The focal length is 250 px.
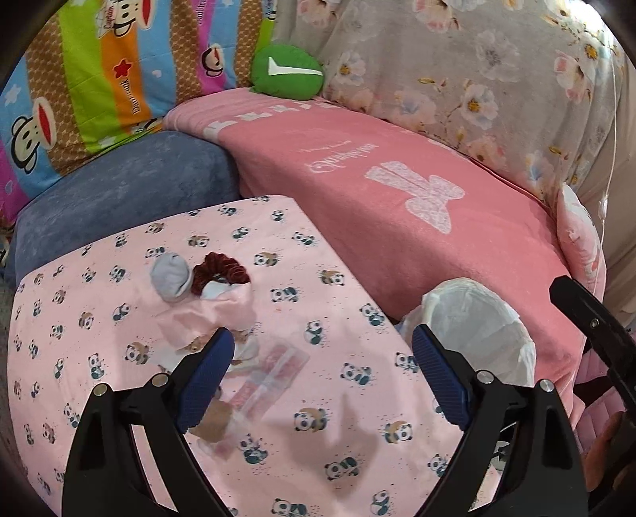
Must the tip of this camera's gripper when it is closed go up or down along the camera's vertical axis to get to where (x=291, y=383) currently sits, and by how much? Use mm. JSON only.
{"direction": "down", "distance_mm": 98}

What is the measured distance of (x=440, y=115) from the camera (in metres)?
0.770

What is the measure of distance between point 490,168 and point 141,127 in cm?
135.8

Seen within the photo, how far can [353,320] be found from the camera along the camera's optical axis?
31.1 centimetres

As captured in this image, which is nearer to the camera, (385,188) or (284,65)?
(385,188)

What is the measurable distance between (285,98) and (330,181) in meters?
0.775

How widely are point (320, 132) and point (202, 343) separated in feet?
2.118

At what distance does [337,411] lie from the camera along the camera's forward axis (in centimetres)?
22.8

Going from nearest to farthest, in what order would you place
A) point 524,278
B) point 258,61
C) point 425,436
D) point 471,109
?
point 425,436, point 524,278, point 471,109, point 258,61

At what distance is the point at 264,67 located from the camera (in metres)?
0.828

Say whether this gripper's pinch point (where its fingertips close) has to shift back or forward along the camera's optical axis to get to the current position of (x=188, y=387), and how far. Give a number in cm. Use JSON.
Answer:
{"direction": "back", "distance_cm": 6.2}

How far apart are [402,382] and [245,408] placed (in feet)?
0.602

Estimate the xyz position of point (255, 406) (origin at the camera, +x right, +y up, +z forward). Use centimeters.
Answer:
(-7.1, -15.1, 21.5)

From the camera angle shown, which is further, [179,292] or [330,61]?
[330,61]

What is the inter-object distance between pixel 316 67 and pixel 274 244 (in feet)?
3.418

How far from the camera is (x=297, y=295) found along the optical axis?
1.058 feet

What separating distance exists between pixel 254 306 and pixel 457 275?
343mm

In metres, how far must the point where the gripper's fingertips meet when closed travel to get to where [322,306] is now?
0.188

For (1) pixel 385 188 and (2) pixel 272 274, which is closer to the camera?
(2) pixel 272 274

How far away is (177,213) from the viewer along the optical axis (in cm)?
56.2

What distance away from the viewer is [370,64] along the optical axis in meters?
0.771

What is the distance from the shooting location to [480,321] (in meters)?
0.398

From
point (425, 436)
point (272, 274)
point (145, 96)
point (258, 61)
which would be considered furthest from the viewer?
point (258, 61)

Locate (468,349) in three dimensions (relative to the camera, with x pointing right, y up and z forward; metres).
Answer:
(0.311, -0.190, 0.433)

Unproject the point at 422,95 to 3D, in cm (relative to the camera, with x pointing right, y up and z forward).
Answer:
(39.4, 65.6, 75.4)

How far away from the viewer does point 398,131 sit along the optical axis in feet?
2.723

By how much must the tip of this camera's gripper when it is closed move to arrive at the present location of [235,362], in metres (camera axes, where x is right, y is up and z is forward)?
(-0.091, -0.071, 0.097)
